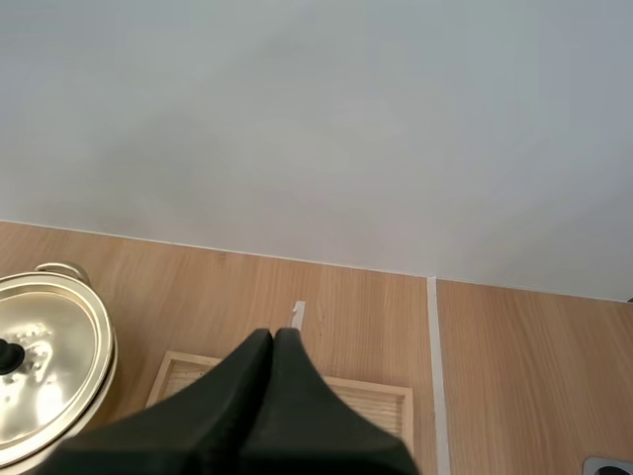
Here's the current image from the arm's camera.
The range from the camera to the spot at (135, 374) is 41 cm.
In this image, the depth of the spot at (48, 148) is roughly 39 cm.
The estimated depth of the spot at (343, 194) from the camera is 40 cm.
